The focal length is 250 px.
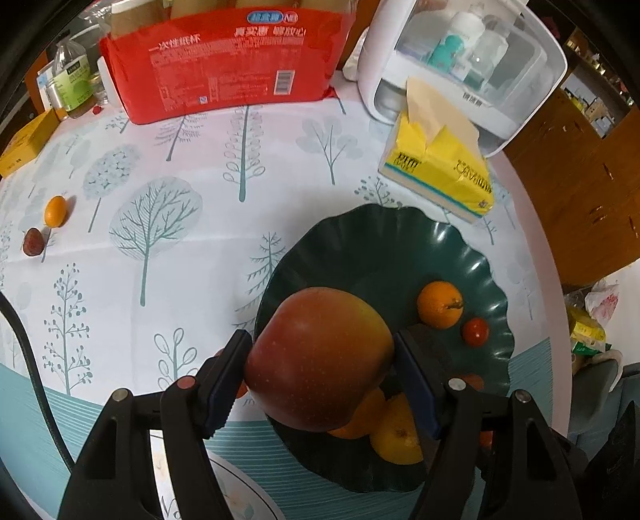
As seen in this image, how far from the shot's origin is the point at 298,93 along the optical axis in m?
0.262

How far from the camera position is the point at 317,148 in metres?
0.252

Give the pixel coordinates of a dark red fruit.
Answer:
[32,242]

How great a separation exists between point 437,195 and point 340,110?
180mm

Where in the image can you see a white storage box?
[472, 60]

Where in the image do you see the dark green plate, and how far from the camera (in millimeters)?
(372, 240), 205 millimeters

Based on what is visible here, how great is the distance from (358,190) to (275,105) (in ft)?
0.560

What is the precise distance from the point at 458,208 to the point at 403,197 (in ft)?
0.236

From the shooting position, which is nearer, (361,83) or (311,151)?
(311,151)

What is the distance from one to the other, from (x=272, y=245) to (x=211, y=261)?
5.2cm

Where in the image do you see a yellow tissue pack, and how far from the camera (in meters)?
(440,168), 0.216 meters

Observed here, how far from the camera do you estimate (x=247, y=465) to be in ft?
0.449

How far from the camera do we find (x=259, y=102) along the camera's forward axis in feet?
0.851

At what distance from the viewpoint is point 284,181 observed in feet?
0.744

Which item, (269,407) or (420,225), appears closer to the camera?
(269,407)

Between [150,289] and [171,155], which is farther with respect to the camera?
[171,155]

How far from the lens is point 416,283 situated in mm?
210

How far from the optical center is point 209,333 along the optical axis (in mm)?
167

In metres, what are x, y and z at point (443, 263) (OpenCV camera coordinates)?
(0.121, -0.007, 0.217)

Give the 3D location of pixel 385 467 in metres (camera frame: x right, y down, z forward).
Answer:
(0.052, 0.151, 0.140)

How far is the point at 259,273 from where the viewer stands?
191mm

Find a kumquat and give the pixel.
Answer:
(55, 211)

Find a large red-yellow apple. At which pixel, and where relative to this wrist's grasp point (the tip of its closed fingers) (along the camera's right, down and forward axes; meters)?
[320, 356], offset (0.001, -0.006, -0.050)
